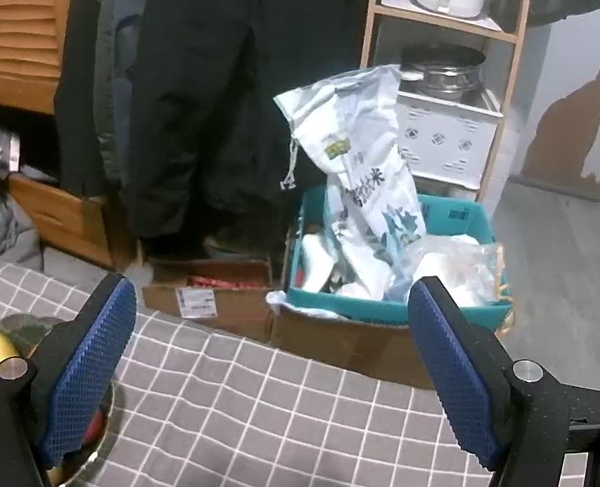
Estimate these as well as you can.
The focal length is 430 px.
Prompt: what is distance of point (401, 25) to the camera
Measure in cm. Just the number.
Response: 92.7

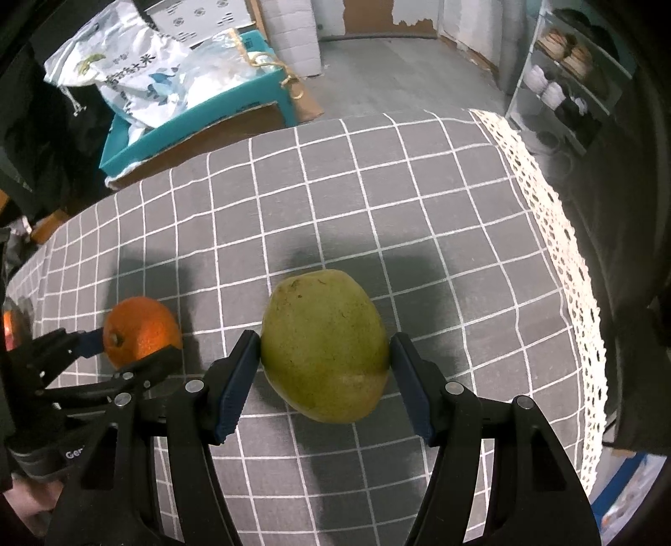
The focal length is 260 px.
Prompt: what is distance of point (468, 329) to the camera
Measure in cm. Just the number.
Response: 14.4

